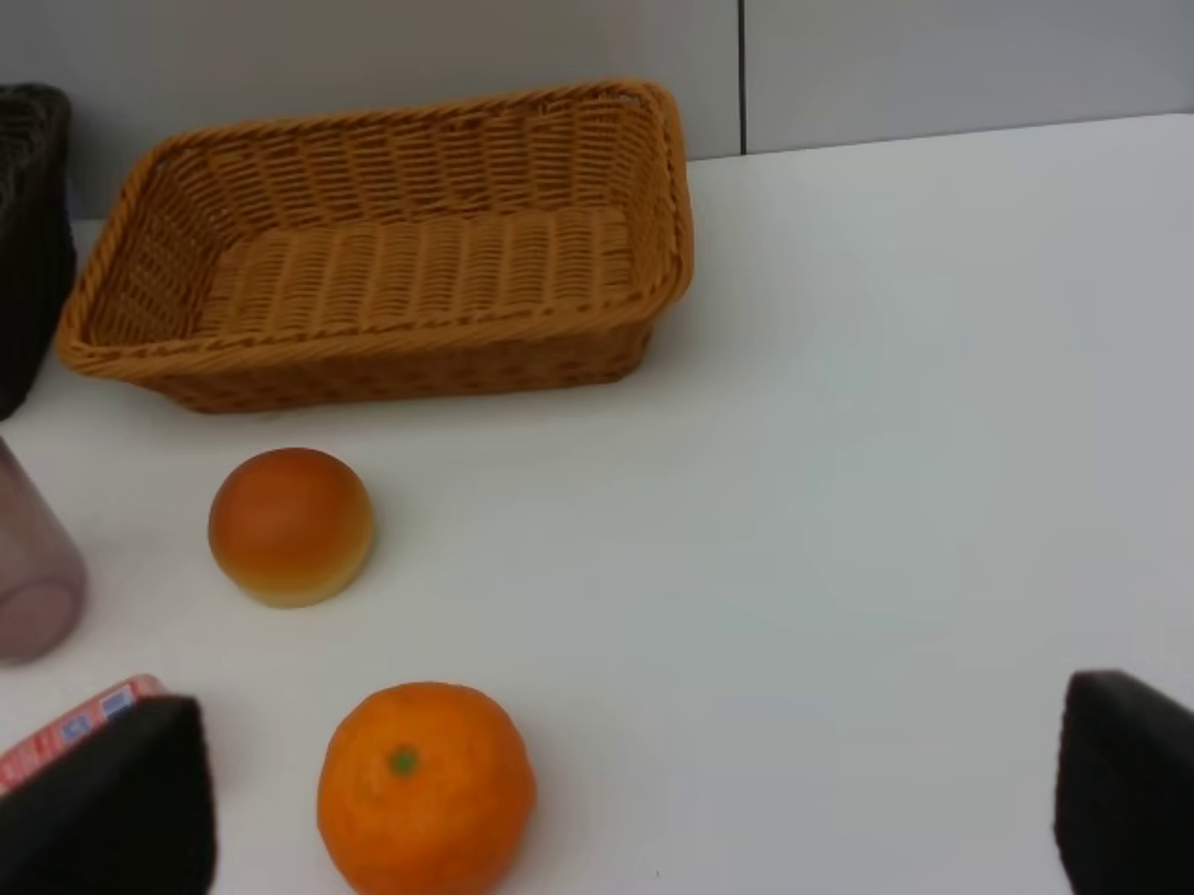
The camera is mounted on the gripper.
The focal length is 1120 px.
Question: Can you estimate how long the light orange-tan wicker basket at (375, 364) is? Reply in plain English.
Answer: The length of the light orange-tan wicker basket at (375, 364) is about 291 mm.

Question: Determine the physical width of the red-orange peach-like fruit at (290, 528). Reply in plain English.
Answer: The estimated width of the red-orange peach-like fruit at (290, 528) is 67 mm.

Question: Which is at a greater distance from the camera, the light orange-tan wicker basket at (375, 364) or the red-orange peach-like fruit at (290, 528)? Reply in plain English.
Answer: Of the light orange-tan wicker basket at (375, 364) and the red-orange peach-like fruit at (290, 528), the more distant from the viewpoint is the light orange-tan wicker basket.

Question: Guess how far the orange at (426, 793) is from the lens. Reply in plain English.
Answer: Measured from the camera, the orange at (426, 793) is 355 mm away.

